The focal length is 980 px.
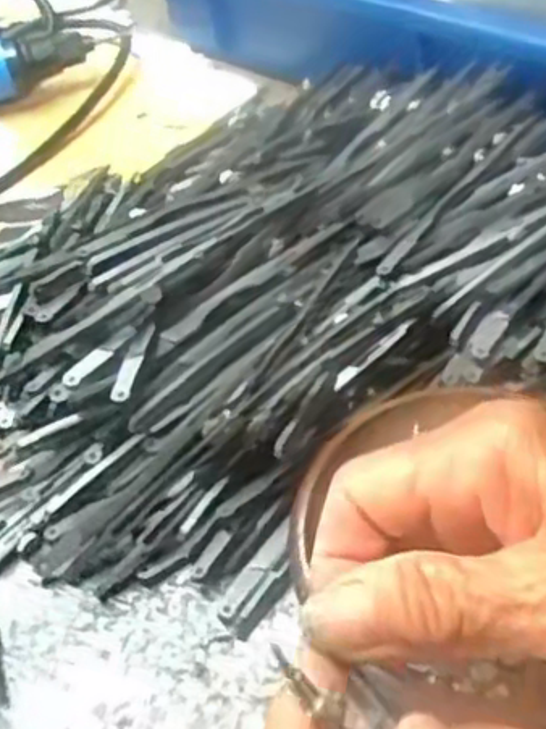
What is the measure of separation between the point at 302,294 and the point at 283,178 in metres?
0.055

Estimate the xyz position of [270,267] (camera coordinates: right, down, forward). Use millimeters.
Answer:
(-1, -37, 372)

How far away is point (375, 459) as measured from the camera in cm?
24.7

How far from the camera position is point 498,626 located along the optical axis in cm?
21.6

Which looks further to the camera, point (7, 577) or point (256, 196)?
point (256, 196)

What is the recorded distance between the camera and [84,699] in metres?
0.312

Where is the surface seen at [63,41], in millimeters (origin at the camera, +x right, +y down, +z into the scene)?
(-121, -186, 548)

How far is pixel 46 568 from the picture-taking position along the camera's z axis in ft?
1.127

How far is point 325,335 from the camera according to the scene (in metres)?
0.359

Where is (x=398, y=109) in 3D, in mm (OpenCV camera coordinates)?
(56, -113, 425)

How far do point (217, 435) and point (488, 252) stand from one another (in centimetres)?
12.9

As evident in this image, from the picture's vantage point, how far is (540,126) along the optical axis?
406mm

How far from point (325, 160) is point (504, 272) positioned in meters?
0.090

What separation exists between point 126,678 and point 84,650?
17 mm

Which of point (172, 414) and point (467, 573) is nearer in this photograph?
point (467, 573)

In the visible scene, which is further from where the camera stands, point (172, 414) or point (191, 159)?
point (191, 159)

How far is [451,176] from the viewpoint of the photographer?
39.5 cm

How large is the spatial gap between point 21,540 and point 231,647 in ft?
0.270

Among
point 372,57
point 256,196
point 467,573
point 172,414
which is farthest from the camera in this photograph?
point 372,57

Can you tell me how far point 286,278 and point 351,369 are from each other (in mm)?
43

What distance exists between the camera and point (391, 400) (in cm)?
35.8

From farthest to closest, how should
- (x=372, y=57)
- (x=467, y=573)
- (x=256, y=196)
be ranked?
(x=372, y=57)
(x=256, y=196)
(x=467, y=573)

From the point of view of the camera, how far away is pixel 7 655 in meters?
0.325
